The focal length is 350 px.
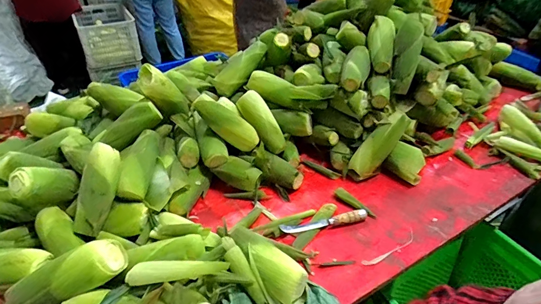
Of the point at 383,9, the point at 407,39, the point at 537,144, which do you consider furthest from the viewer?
the point at 383,9

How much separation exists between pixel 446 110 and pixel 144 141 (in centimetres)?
84.8

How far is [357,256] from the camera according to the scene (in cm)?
72.7

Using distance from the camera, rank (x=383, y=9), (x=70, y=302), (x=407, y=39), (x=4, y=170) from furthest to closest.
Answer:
1. (x=383, y=9)
2. (x=407, y=39)
3. (x=4, y=170)
4. (x=70, y=302)

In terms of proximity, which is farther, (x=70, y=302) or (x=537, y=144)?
(x=537, y=144)

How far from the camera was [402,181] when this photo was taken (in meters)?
0.90

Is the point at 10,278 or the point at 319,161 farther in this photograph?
the point at 319,161

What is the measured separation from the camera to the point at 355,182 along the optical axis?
0.91 m

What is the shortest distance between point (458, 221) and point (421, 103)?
0.38 meters

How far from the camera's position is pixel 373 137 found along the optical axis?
0.89m

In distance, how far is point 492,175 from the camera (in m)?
0.90

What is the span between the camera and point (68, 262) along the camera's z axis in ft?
1.89

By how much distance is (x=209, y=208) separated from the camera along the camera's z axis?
85.7cm

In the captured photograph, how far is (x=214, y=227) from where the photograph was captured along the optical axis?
2.620 ft

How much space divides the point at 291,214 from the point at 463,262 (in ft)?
1.76

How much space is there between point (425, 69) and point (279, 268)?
2.176 ft

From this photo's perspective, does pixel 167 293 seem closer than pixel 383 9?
Yes

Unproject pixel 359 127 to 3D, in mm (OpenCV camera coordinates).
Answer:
(246, -68, 957)

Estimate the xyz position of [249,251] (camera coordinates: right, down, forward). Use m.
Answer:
(-0.040, 0.191, 0.668)

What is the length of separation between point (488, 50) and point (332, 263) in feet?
3.21

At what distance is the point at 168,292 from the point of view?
2.014ft

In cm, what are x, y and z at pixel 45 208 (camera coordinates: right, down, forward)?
(-48.4, 12.1, 74.8)

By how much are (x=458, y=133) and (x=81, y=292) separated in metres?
1.05
